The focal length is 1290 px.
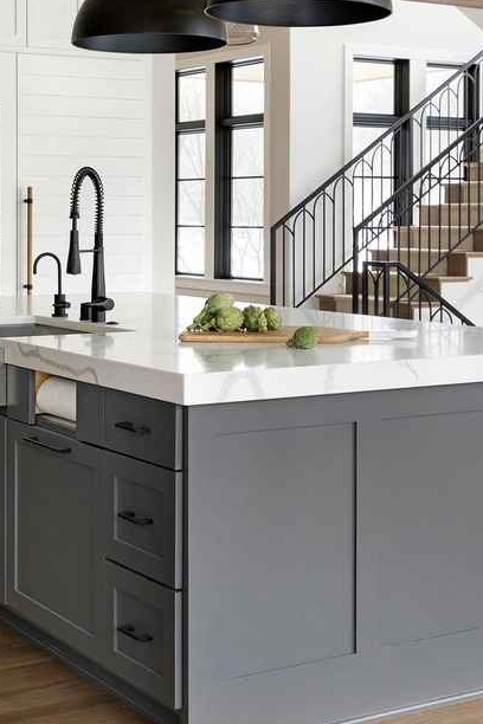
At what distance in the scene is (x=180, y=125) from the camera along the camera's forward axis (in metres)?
12.4

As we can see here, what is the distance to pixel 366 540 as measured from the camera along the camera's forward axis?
3.26 m

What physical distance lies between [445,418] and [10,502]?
131 centimetres

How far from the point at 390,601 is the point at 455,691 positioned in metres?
0.35

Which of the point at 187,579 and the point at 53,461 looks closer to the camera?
the point at 187,579

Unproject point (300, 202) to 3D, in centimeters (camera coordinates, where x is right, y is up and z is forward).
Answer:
(49, 133, 1070)

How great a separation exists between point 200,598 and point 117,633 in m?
0.37

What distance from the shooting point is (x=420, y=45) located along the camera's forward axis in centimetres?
1131

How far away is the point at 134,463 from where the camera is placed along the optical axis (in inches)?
124

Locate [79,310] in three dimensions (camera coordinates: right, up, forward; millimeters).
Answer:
(-608, 194, 4834)

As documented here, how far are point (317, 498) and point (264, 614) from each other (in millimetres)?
301

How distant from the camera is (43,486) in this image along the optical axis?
143 inches

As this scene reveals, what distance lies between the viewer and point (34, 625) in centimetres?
385

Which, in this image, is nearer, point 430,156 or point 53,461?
point 53,461

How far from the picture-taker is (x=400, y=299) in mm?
9611

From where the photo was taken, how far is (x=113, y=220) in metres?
6.98

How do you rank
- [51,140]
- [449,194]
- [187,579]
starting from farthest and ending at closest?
1. [449,194]
2. [51,140]
3. [187,579]

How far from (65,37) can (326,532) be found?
428 centimetres

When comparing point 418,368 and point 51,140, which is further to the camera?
point 51,140

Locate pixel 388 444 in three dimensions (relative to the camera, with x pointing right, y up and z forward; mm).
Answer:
(370, -204, 3275)

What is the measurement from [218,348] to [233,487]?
596 mm

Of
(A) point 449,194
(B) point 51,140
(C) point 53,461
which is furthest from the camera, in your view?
(A) point 449,194

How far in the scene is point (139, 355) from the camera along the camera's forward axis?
10.8ft
